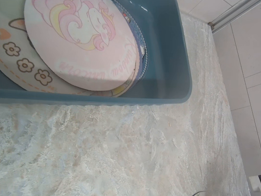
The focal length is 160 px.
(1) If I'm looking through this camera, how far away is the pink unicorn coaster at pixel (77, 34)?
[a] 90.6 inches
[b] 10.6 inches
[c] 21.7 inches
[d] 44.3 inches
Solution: [b]
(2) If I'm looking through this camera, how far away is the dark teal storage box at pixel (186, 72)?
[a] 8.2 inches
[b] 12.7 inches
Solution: [b]
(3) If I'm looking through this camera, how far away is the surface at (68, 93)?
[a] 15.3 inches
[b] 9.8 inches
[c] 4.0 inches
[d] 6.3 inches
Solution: [b]
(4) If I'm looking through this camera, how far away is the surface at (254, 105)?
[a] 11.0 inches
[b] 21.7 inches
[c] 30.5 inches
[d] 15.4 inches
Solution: [b]
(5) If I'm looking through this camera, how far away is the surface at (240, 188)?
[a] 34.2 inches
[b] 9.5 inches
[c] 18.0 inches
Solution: [c]
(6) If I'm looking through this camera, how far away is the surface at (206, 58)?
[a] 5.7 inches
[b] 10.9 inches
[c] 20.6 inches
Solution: [c]
